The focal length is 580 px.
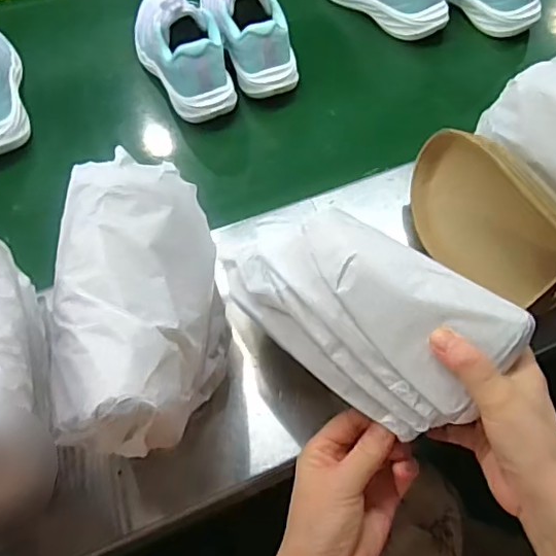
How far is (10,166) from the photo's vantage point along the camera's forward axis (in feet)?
2.218

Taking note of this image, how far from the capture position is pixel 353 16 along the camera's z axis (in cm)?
79.0

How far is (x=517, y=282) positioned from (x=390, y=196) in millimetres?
155

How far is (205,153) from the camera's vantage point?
67.0 cm

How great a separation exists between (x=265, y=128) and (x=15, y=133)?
283 millimetres

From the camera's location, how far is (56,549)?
1.556ft

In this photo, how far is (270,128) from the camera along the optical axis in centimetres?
69.4

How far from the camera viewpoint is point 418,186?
0.548m

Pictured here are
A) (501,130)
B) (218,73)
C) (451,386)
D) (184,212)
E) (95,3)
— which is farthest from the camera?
(95,3)

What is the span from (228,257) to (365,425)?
6.11 inches

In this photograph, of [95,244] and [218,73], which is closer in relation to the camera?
[95,244]

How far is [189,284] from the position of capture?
1.284 ft

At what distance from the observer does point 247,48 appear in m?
0.651

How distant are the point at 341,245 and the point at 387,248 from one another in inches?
1.28

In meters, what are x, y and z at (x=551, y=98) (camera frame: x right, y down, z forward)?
(0.247, -0.162, 0.492)

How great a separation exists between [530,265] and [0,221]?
0.530 metres

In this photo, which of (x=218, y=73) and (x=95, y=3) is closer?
(x=218, y=73)

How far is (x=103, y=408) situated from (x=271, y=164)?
0.418 meters

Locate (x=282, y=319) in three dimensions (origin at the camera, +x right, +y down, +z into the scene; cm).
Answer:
(0.4, 2.9, 41.5)

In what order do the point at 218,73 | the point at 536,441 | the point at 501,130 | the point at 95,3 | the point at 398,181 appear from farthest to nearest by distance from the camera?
the point at 95,3 → the point at 218,73 → the point at 398,181 → the point at 501,130 → the point at 536,441

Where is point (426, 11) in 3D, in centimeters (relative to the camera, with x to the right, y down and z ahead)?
(19.2, -34.4, 70.6)

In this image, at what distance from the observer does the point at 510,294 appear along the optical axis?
1.650 ft

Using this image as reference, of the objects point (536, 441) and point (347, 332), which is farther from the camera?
point (347, 332)
